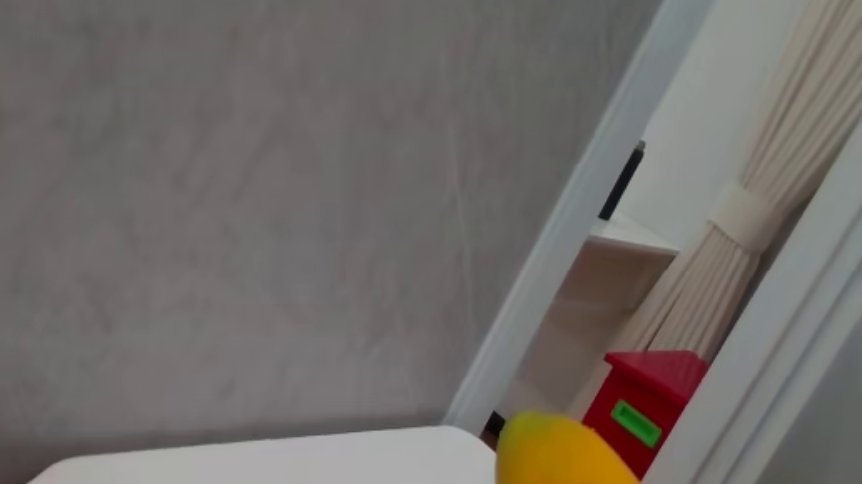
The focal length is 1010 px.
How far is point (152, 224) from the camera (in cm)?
54.4
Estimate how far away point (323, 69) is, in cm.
56.5
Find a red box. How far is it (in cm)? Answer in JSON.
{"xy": [649, 403], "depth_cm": 168.8}
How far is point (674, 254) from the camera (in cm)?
219.1
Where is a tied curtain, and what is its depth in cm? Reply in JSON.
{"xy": [765, 227], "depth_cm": 201.3}
